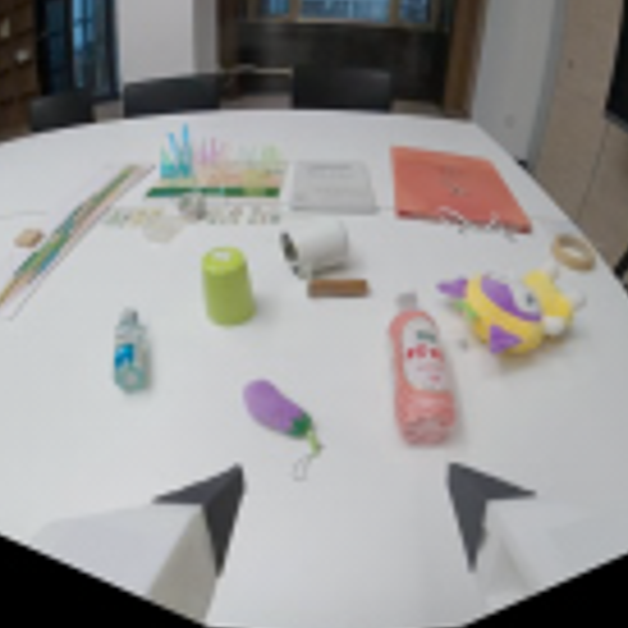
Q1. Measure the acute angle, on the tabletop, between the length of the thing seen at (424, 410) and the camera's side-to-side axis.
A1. 87°.

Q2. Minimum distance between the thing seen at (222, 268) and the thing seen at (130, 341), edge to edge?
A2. 92 mm.

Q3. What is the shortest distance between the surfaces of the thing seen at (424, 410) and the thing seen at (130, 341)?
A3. 290 mm.

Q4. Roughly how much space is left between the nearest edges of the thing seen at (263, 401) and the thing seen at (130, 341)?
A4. 129 mm.

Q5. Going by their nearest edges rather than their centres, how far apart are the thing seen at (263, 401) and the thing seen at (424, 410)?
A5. 84 mm.

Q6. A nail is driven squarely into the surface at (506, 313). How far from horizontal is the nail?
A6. 51°.

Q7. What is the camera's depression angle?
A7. 44°.

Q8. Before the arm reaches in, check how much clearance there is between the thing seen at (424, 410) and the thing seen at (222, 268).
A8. 188 mm.

